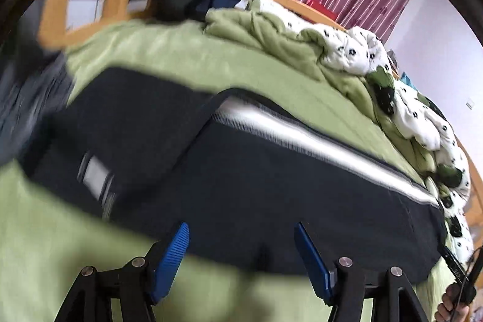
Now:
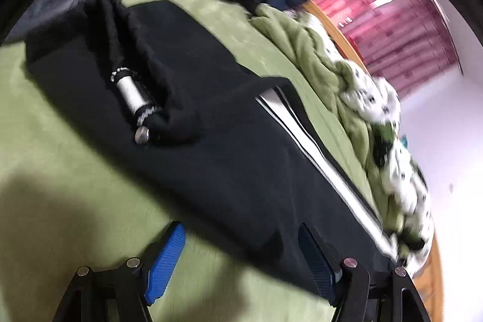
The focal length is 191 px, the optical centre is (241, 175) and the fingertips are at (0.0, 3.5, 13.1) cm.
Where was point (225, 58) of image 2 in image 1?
[175, 94]
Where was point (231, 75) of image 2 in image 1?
[182, 108]
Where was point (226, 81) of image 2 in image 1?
[177, 118]
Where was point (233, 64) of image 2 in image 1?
[186, 95]
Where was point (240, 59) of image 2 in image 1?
[197, 82]
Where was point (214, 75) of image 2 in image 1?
[167, 118]
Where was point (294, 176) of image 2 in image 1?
[279, 171]
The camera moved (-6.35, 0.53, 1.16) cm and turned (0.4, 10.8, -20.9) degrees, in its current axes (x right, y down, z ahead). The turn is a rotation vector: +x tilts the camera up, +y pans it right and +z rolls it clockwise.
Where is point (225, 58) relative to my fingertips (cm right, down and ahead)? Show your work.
Match in image 1: (175, 94)
Lens distortion: large, but it mostly cancels out here
Corrected for the turn = (175, 94) rotated by (-0.4, -10.8, 20.9) degrees = (169, 64)
Disparity in x = 169 - 225 = -56 px
Pixels from centre = 169 - 241 = -72 px
Depth = (focal length * move right - pixels from centre * move ahead) / disparity = (191 * (-6.35) - (-72) * 1.16) / (-56) = (-1212.85 - (-83.52)) / (-56) = -1129.33 / (-56) = 20.2 cm
Right of the camera ≈ -2.1 cm
Down from the camera ≈ -14.4 cm
From the fingertips = (right, down, depth) - fingertips = (-2.1, -14.4, 20.2) - (0.0, 3.5, 13.1) = (-2.1, -17.9, 7.1) cm
If I closed now, would that point be between the fingertips? no
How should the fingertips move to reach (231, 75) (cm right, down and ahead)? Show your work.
Match in image 1: (182, 108)
Lens distortion: large, but it mostly cancels out here
Corrected for the turn = (182, 108) rotated by (-0.4, -10.8, 20.9) degrees = (171, 81)
Disparity in x = 171 - 231 = -60 px
Pixels from centre = 171 - 241 = -70 px
Depth = (focal length * move right - pixels from centre * move ahead) / disparity = (191 * (-6.35) - (-70) * 1.16) / (-60) = (-1212.85 - (-81.2)) / (-60) = -1131.65 / (-60) = 18.9 cm
Right of the camera ≈ -1.1 cm
Down from the camera ≈ -11.1 cm
From the fingertips = (right, down, depth) - fingertips = (-1.1, -11.1, 18.9) - (0.0, 3.5, 13.1) = (-1.1, -14.6, 5.8) cm
If I closed now, would that point be between the fingertips? no
